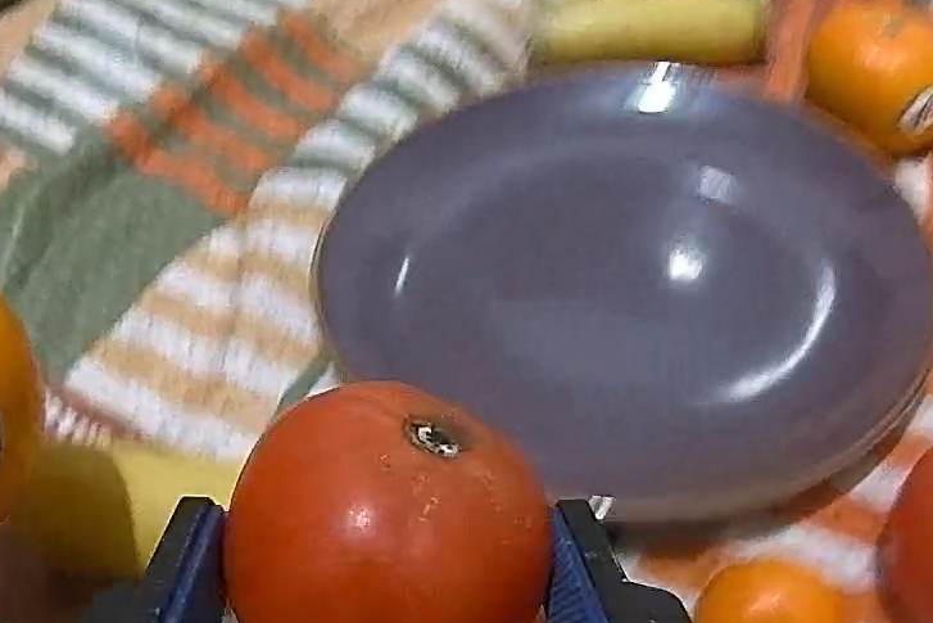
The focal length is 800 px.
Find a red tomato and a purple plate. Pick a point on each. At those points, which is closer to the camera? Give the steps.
Red tomato: pixel (389, 545), depth ≈ 9.4 cm
Purple plate: pixel (492, 301), depth ≈ 23.8 cm
Compare the depths: 9.4 < 23.8
Closer to the camera: red tomato
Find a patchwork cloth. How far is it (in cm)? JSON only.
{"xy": [171, 82], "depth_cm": 33.9}
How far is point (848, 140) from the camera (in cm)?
23.3
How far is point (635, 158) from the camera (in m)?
0.268
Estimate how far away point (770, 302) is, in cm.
21.4
